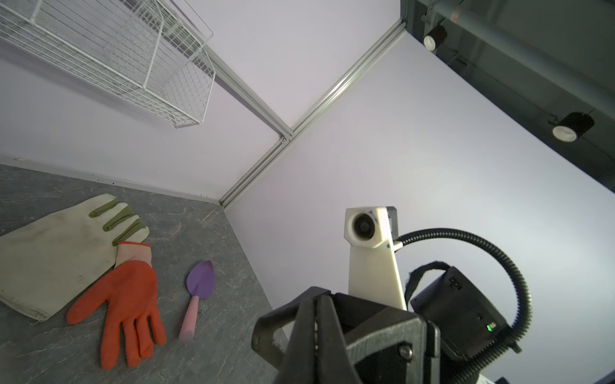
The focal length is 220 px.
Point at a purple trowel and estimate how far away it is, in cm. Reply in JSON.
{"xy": [199, 282], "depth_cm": 54.4}
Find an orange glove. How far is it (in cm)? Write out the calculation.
Location: (127, 287)
Opposite edges: (99, 280), (152, 351)
Apparent span = sqrt((152 - 99)^2 + (351 - 280)^2) = 89 px
Physical span ≈ 14.9 cm
Depth = focal length * physical span / apparent span = 220 * 14.9 / 89 = 36.8 cm
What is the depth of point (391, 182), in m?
0.721
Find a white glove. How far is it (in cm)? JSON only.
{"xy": [58, 252], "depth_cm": 36.1}
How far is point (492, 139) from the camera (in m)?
0.644
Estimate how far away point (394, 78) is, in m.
0.782
